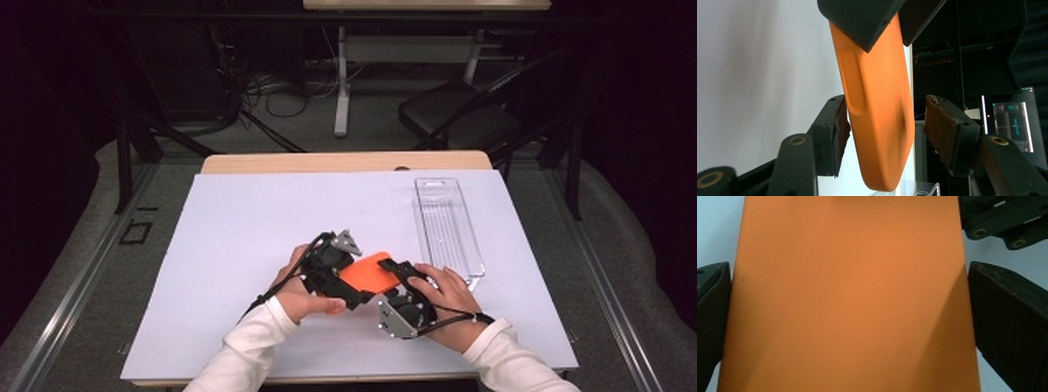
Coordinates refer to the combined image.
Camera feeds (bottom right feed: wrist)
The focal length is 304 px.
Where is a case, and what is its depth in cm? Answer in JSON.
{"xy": [848, 285], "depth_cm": 8.7}
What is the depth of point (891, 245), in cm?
9.1
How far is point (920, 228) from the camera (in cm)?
9.3
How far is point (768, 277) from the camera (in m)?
0.087
